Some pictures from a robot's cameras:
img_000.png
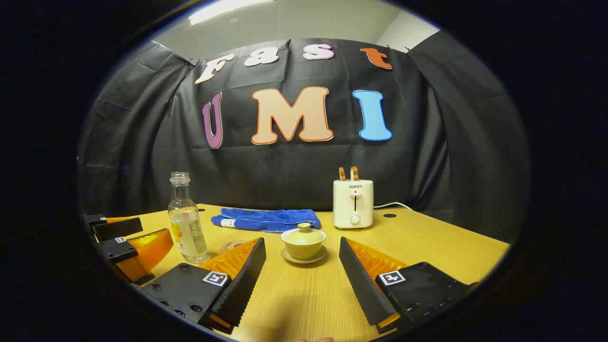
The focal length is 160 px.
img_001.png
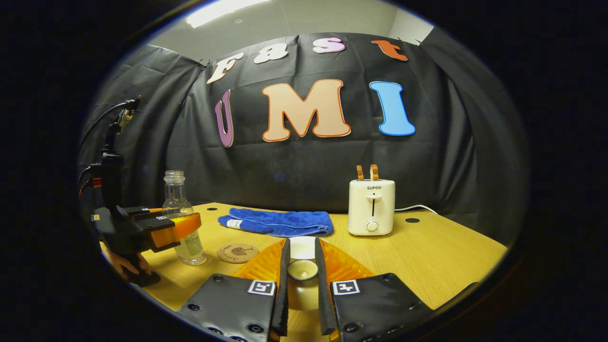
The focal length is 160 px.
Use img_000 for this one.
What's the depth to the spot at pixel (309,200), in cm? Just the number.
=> 72.1
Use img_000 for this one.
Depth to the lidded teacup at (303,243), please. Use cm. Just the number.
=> 25.6
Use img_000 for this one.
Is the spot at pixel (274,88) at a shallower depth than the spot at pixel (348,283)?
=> no
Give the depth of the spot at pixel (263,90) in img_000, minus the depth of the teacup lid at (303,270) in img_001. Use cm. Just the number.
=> 55.4
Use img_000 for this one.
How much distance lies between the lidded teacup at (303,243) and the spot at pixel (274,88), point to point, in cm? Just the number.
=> 79.0
